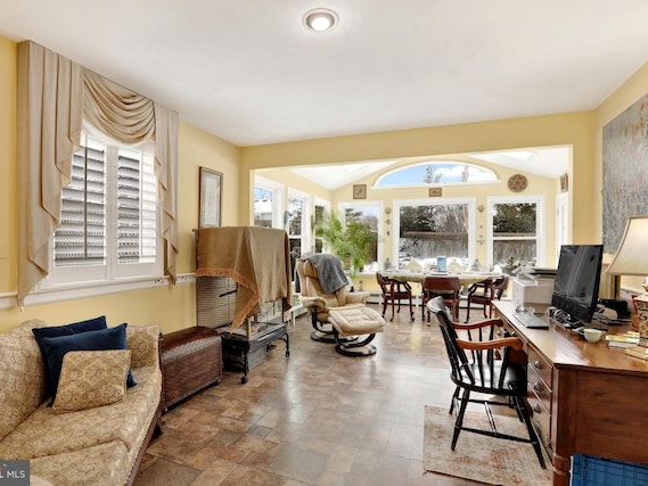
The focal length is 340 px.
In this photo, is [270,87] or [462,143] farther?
[462,143]

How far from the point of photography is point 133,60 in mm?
2481

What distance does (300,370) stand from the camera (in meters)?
3.56

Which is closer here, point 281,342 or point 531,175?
point 281,342

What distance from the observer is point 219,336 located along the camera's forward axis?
3.28 m

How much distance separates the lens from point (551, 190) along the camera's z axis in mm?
6736

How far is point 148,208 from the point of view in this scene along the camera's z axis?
10.5 ft

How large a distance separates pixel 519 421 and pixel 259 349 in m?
2.41

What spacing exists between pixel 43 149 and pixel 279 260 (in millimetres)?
2159

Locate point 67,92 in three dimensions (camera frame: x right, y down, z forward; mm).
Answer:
(-1841, -1079, 2421)

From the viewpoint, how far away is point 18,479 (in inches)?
52.5

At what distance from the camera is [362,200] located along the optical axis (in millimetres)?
7900

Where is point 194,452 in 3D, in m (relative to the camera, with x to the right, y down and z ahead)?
(-0.83, 1.33, 2.16)

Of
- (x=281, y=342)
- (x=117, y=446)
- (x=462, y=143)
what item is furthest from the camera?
(x=281, y=342)

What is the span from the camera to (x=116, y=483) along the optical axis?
1457 millimetres

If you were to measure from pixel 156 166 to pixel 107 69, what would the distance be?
0.86 meters

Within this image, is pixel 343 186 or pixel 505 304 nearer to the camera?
pixel 505 304

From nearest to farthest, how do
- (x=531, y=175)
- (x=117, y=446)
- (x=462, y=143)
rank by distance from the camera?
1. (x=117, y=446)
2. (x=462, y=143)
3. (x=531, y=175)

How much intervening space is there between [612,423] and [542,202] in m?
6.23

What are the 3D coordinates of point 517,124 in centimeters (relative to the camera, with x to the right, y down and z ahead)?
(203, -124, 366)

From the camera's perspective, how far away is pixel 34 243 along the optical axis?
7.31ft

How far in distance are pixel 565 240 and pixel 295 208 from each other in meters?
5.01

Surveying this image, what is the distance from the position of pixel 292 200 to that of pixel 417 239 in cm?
296
